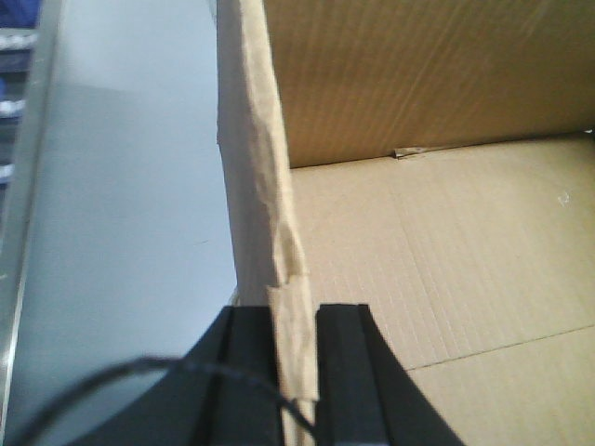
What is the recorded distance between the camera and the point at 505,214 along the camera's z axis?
34.5 cm

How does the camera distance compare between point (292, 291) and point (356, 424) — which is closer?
point (356, 424)

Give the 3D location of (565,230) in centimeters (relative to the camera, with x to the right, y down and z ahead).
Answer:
(20.8, 2.0, 34.5)

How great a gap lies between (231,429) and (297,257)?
3.6 centimetres

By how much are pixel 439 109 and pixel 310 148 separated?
3.61 inches

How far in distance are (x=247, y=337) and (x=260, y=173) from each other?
1.48 inches

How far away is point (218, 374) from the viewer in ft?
0.27

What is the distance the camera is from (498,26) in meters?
0.25

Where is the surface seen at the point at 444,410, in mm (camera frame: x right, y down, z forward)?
(95, 123, 277)

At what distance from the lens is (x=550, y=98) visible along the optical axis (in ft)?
1.10

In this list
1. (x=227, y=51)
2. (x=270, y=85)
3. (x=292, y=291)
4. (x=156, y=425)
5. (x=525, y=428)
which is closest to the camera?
(x=156, y=425)

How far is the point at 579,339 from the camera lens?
1.008ft

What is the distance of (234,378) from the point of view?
0.271ft

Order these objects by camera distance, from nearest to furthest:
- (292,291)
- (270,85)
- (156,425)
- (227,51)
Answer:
(156,425) < (292,291) < (270,85) < (227,51)

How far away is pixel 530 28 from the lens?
25.9 cm

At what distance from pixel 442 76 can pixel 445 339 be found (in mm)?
165

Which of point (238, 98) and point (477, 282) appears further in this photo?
point (477, 282)

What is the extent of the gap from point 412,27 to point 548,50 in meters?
0.10

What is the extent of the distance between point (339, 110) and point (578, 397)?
0.771 feet

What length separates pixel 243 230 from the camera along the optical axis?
0.15 meters

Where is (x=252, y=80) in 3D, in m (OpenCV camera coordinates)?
(-0.008, -0.031, 0.116)

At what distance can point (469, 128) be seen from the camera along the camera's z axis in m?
0.35

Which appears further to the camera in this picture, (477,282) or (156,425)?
(477,282)
